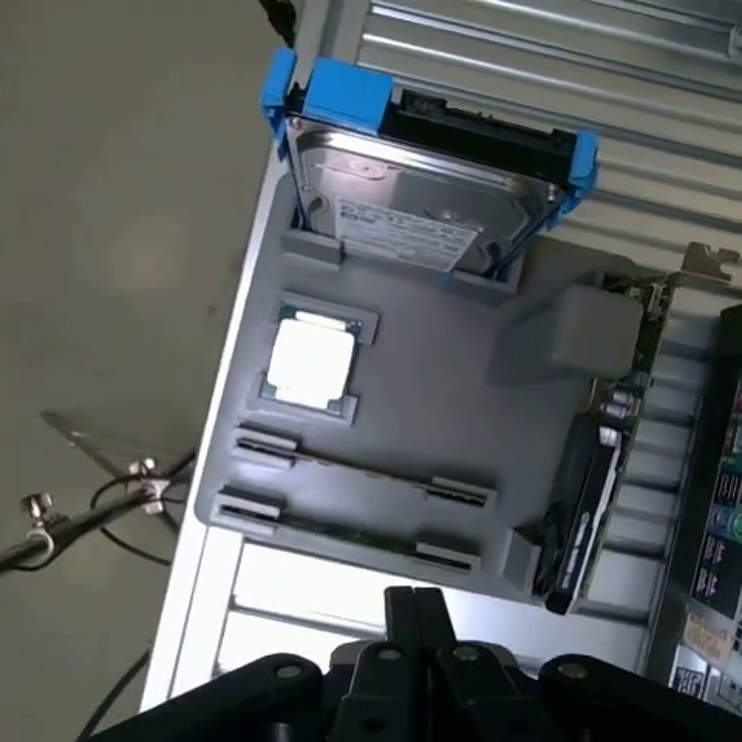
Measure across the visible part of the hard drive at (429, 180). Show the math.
True size ≈ 10.7 cm
Edges: (281, 138), (559, 218)
Size in the image = √((559 - 281)² + (218 - 138)²) = 289 px
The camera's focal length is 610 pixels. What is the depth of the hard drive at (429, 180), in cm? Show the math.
Depth = focal length · true size / size in the image = 610 · 10.7 / 289 = 22.6 cm
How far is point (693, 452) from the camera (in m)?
0.345
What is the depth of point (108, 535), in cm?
119.5
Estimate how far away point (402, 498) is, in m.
0.344
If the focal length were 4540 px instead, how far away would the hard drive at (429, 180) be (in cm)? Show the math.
Depth = focal length · true size / size in the image = 4540 · 10.7 / 289 = 168.1 cm
